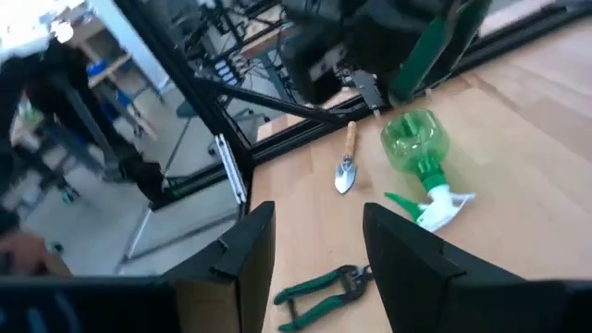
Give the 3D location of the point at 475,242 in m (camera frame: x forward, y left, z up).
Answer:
(0.338, -0.205, -0.089)

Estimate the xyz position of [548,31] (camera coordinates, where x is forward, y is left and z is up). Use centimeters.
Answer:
(55.4, -47.1, 24.6)

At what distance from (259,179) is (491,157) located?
1.382ft

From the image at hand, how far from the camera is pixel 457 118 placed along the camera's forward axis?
49.9 cm

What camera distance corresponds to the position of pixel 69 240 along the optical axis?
3002mm

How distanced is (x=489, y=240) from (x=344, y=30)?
0.912 ft

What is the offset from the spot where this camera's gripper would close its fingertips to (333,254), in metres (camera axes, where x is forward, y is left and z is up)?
(0.307, -0.043, -0.107)

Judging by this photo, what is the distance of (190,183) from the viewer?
74.8 centimetres

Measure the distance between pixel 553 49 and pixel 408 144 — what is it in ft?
1.15

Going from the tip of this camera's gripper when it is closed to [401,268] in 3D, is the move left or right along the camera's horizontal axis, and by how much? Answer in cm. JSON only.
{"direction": "right", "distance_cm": 1.7}

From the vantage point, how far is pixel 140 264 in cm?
216.7

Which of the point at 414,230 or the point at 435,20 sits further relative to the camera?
the point at 435,20

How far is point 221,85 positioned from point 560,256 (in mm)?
554

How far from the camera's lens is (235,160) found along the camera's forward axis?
0.65m

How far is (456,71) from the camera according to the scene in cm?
59.2

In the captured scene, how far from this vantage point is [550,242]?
304 millimetres

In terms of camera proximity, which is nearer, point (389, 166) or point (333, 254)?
point (333, 254)

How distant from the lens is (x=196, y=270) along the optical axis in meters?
0.06

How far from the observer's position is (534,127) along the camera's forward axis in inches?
16.41

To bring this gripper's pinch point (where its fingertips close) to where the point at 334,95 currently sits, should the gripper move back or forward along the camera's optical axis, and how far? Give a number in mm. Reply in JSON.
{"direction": "forward", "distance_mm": 158}

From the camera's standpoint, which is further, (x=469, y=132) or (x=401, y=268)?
(x=469, y=132)

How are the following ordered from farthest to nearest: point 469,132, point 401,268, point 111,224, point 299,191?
1. point 111,224
2. point 299,191
3. point 469,132
4. point 401,268

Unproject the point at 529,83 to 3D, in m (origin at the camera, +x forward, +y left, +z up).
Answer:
(0.484, -0.382, 0.131)

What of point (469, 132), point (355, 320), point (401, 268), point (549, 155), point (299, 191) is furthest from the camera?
point (299, 191)

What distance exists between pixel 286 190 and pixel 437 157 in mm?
276

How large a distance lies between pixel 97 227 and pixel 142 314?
3556 mm

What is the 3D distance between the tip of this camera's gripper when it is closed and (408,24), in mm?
182
